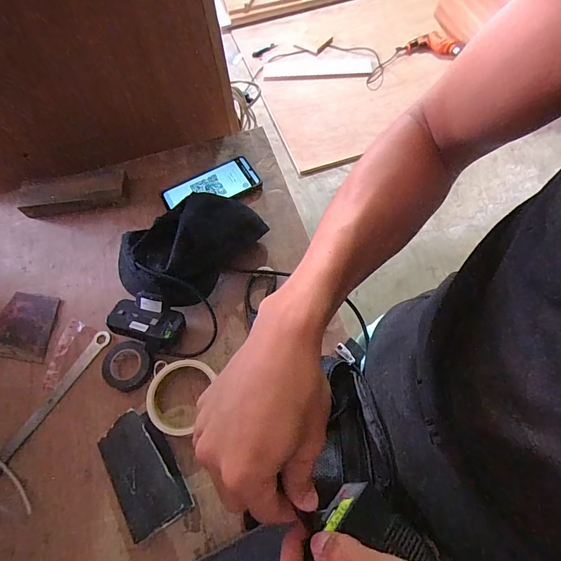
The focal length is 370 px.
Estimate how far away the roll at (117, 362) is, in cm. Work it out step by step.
Opposite edges: (101, 365), (154, 365)
Physical size across the line of sight ≈ 7.3 cm
Size in pixels = 154 - 101 = 53 px
Depth = focal length × physical size / size in pixels = 370 × 7.3 / 53 = 51.0 cm
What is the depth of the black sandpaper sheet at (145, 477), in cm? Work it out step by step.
Opposite edges: (119, 417), (165, 526)
Physical size across the line of sight ≈ 14.4 cm
Size in pixels = √((165 - 119)² + (526 - 417)²) = 118 px
Depth = focal length × physical size / size in pixels = 370 × 14.4 / 118 = 45.2 cm
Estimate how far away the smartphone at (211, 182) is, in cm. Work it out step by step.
Opposite edges: (167, 209), (254, 169)
Physical size across the line of sight ≈ 16.8 cm
Size in pixels = √((254 - 167)² + (209 - 169)²) = 96 px
Depth = focal length × physical size / size in pixels = 370 × 16.8 / 96 = 64.8 cm
